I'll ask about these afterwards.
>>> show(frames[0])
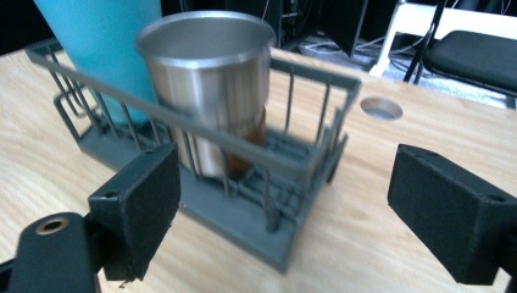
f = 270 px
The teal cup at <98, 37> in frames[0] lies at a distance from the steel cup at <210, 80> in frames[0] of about 0.093 metres.
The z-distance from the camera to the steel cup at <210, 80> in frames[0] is 0.128 metres.
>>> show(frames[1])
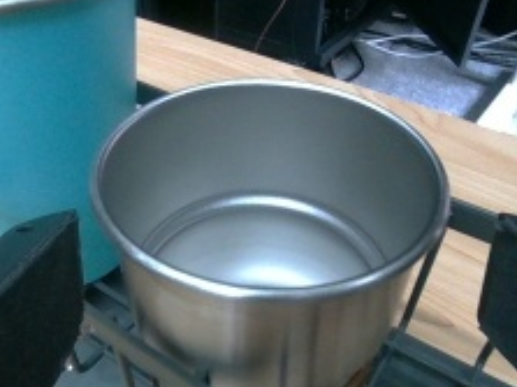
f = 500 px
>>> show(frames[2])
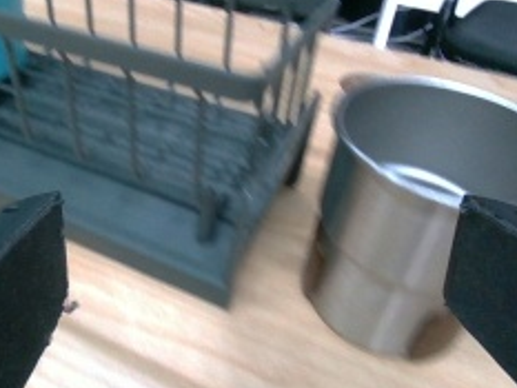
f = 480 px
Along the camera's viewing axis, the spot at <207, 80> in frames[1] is 0.418 metres out.
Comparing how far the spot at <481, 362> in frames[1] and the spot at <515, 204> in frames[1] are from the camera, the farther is the spot at <515, 204> in frames[1].
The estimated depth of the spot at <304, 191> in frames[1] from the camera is 0.158 metres.
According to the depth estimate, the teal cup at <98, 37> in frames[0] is 0.165 metres from the camera.
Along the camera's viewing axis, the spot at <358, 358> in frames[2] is 0.190 metres out.
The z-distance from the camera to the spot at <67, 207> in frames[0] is 0.215 metres.
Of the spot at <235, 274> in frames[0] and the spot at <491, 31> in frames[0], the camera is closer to the spot at <235, 274> in frames[0].
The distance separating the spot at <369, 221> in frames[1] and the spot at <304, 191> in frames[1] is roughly 0.022 metres.
